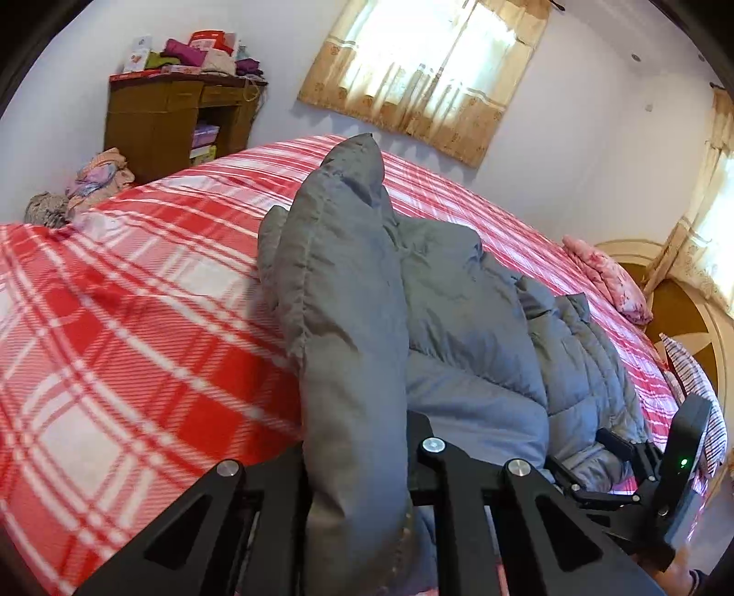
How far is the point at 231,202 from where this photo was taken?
0.293 m

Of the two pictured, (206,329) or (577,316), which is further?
(577,316)

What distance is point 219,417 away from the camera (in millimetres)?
130

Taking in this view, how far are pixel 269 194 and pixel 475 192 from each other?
2.127m

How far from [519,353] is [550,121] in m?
2.454

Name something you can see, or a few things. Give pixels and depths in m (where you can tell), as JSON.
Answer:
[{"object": "brown wooden desk", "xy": [179, 119], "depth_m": 0.964}, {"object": "yellow patterned curtain", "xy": [427, 69]}, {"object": "pink floral pillow", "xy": [610, 280], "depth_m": 0.947}]

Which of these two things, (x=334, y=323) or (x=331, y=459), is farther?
(x=334, y=323)

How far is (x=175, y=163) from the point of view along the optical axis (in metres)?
1.152

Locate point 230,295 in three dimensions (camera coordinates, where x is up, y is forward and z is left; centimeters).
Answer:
(1.5, 19.4, 10.4)

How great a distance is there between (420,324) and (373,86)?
2.161m

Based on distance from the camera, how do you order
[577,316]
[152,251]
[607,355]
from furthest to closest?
1. [577,316]
2. [607,355]
3. [152,251]

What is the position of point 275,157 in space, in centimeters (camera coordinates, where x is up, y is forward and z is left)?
(33.9, 51.2, 20.1)

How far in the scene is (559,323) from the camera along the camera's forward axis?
0.264m

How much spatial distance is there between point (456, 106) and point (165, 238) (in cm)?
216.9

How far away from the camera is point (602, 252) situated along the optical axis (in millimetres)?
1054

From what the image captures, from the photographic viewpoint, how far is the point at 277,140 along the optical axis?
1.900 metres

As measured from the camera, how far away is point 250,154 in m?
0.492

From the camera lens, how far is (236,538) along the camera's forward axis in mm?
47
